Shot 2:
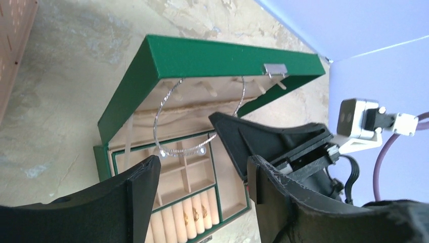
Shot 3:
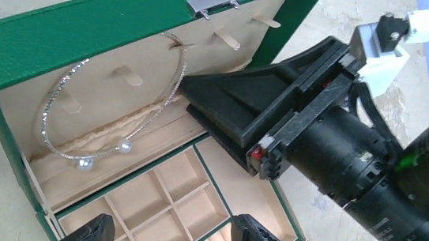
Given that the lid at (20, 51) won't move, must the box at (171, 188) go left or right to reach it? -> Left
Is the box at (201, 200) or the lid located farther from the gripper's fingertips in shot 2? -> The box
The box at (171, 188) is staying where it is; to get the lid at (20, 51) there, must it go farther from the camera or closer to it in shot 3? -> Farther
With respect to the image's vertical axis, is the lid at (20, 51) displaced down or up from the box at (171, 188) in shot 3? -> Up
